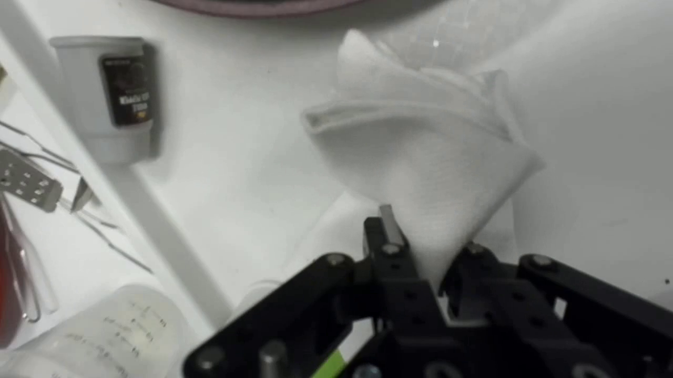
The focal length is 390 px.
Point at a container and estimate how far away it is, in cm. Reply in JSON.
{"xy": [104, 100], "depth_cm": 21.0}
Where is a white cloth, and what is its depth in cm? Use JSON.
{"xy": [420, 146], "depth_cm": 14.2}
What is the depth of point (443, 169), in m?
0.138
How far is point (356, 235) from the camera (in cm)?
17.6
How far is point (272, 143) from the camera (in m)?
0.235
